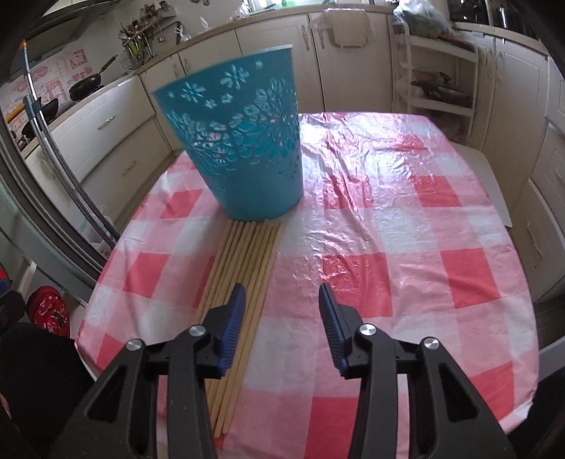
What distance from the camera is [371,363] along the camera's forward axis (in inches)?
2.36

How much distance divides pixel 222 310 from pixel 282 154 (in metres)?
0.14

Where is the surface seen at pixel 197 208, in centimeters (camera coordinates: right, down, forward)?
(-11.0, -3.6, 26.4)

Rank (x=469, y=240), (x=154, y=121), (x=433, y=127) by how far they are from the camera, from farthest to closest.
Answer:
(x=154, y=121)
(x=433, y=127)
(x=469, y=240)

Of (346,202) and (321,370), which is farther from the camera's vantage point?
(346,202)

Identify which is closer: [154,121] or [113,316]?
[113,316]

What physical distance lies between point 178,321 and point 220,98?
181 millimetres

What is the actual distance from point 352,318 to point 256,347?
8.6 cm

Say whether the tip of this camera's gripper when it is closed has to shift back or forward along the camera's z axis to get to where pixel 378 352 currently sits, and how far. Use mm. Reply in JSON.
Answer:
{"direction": "back", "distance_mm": 65}

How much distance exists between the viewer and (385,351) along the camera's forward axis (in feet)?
0.21

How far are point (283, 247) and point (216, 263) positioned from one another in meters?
0.07

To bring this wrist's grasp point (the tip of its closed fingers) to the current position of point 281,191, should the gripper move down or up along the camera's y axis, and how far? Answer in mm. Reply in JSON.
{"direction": "up", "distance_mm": 79}

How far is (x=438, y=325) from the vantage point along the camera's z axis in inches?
4.72

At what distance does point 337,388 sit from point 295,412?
0.03m

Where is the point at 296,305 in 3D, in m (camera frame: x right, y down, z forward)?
(0.010, 0.053, 0.161)

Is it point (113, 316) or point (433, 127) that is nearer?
point (113, 316)

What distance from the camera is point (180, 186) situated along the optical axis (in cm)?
31.0

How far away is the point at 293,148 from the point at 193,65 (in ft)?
4.01

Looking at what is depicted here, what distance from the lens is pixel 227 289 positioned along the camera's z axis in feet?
0.59

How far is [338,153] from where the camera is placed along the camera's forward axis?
281 mm

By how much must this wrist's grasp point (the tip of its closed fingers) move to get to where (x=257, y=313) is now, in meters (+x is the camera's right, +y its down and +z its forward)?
(-0.020, 0.023, 0.033)

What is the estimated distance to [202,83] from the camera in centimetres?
10.7

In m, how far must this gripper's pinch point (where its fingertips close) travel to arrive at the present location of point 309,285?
0.04

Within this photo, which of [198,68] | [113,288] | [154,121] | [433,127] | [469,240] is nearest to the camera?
[469,240]

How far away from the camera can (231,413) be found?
0.362ft

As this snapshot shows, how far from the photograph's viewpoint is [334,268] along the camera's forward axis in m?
0.17

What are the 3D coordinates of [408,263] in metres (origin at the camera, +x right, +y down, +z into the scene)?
(0.106, 0.023, 0.160)
